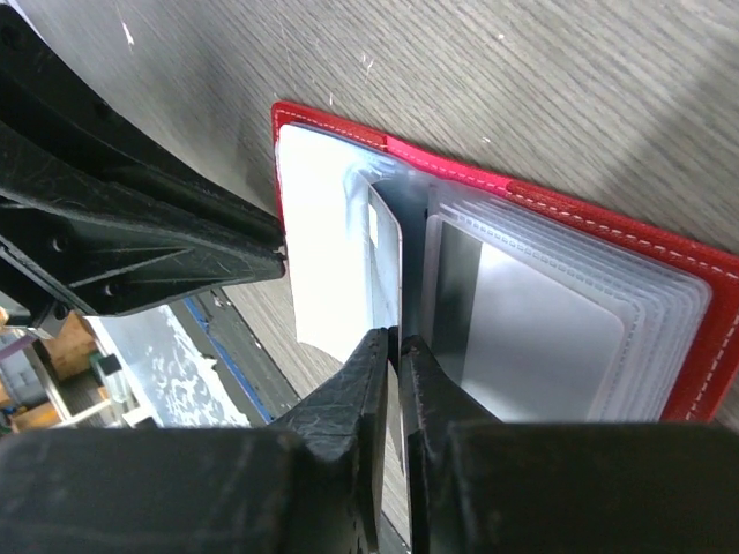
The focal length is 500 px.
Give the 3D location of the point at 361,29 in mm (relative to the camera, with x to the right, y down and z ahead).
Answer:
(-2, -69, 139)

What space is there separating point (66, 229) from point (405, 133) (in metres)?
0.132

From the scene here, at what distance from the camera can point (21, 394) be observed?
3393 mm

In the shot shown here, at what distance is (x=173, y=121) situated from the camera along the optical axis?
0.868 feet

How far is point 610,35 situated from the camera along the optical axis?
91 mm

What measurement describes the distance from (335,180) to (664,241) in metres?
0.104

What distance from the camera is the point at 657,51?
0.086m

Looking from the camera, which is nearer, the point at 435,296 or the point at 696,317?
the point at 696,317

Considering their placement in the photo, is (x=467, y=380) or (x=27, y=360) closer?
(x=467, y=380)

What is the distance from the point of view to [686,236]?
3.69 inches

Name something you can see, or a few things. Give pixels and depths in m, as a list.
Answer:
- card holder (658,237): 0.096 m

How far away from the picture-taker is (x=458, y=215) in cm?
12.1

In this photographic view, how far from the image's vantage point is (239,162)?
0.227 m

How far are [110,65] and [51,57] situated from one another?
0.473 feet

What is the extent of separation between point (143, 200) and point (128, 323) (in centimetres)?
45.1

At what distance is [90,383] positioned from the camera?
12.367 feet

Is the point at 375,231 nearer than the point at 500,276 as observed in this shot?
No

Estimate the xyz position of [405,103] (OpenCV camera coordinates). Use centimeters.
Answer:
(1.0, -4.8, 13.7)
